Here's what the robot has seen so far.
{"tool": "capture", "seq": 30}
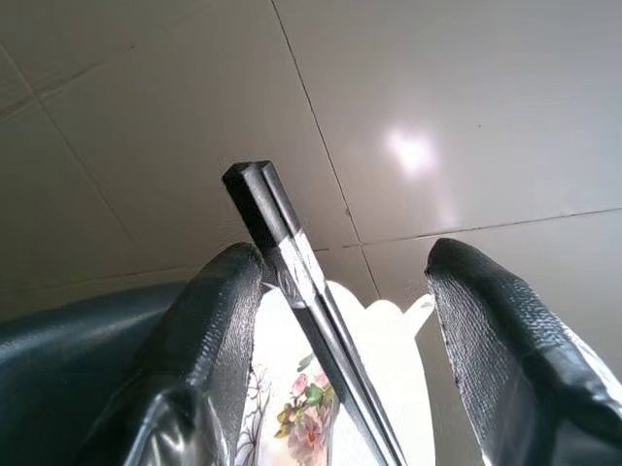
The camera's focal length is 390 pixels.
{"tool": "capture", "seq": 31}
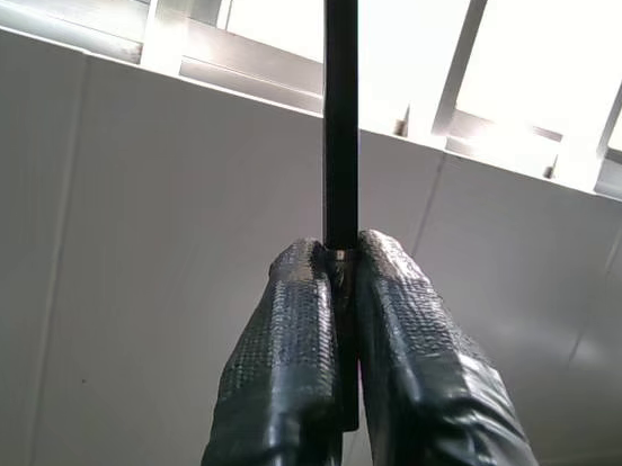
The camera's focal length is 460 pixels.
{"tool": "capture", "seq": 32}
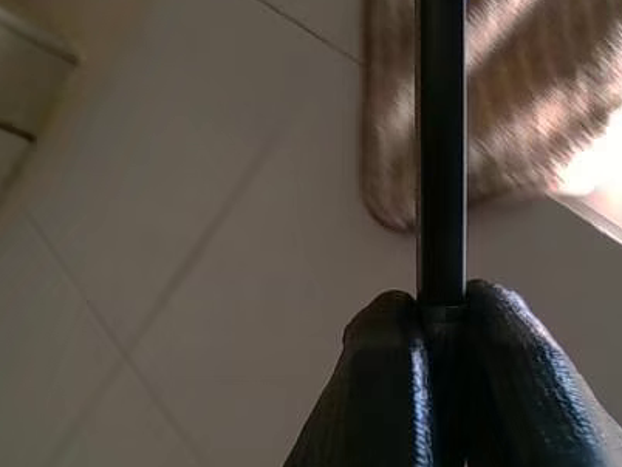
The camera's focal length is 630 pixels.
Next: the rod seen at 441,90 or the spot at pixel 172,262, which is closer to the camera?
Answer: The rod seen at 441,90 is closer.
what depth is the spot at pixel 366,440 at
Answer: Somewhere near 2.4 inches.
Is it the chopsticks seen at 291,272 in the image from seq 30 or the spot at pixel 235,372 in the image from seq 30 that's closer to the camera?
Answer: The spot at pixel 235,372 in the image from seq 30 is closer to the camera.
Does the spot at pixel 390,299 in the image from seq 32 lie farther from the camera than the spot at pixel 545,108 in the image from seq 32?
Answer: no
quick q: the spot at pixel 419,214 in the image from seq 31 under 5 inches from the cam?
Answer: no
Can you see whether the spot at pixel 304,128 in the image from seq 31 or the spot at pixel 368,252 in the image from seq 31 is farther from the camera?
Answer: The spot at pixel 304,128 in the image from seq 31.
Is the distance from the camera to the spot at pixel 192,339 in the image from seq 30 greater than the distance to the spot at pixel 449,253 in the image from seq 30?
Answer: no
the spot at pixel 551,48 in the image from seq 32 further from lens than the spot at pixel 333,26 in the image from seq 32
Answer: no
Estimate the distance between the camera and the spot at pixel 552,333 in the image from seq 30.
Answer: About 2.4 inches.
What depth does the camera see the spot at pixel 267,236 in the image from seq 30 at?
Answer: Approximately 4.0 inches.
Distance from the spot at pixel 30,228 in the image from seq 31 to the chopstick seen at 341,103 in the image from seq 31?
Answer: 7.4 inches or so.
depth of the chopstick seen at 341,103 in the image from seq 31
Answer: It's roughly 3.5 inches from the lens.
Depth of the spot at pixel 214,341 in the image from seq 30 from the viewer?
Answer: I'd say 2.5 inches.
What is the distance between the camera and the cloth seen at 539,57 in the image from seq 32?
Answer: 12.4 inches, roughly.
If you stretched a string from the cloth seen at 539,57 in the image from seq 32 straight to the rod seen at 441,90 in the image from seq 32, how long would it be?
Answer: About 10.1 inches, straight-line.
